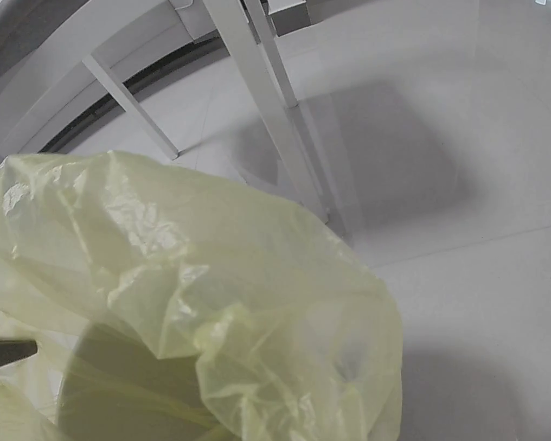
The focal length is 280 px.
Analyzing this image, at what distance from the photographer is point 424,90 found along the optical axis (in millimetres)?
567

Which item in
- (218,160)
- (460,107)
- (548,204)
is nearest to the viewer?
(548,204)

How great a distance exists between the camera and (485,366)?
0.241 m

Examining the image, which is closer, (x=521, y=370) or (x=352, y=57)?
(x=521, y=370)

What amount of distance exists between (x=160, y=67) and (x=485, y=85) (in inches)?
57.23

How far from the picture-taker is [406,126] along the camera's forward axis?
0.516 m

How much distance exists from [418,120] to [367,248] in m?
0.307

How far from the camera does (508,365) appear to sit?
9.05 inches

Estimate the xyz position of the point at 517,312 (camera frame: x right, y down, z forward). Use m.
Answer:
(0.303, 0.099, 0.260)

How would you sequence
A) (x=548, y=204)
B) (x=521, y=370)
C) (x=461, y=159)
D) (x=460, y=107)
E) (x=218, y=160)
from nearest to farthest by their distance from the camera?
(x=521, y=370) < (x=548, y=204) < (x=461, y=159) < (x=460, y=107) < (x=218, y=160)

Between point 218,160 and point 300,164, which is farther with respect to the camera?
point 218,160

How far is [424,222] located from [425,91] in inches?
14.14

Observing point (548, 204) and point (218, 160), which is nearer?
point (548, 204)

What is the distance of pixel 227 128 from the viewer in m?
0.745

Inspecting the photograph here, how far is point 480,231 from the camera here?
1.121ft

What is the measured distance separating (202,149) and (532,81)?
2.696 feet

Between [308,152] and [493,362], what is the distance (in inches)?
18.95

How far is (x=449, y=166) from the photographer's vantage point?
42.6 centimetres

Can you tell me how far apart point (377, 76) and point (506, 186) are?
428 millimetres

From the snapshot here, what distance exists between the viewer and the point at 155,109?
106.6 centimetres

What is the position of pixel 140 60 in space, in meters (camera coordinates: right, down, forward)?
(-0.533, -0.642, 1.045)

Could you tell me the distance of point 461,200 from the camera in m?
0.381

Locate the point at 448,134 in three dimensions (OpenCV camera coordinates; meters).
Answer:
(0.311, -0.176, 0.469)
